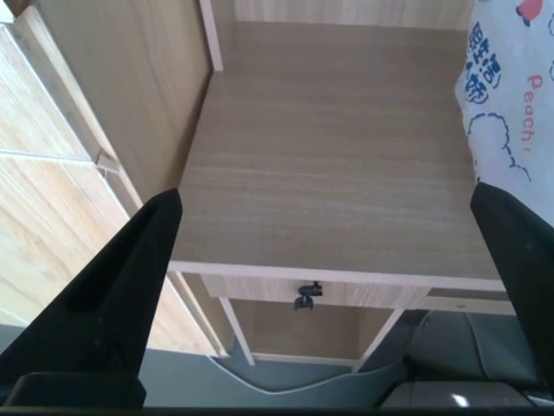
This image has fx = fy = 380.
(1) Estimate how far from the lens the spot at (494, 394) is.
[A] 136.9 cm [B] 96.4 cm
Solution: [B]
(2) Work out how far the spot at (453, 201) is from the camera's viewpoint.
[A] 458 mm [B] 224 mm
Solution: [A]
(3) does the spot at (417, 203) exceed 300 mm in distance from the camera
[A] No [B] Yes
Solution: [B]
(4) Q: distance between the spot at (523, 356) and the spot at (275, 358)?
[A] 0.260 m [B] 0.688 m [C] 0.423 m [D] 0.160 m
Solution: [B]
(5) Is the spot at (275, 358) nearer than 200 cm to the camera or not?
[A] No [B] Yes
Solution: [B]
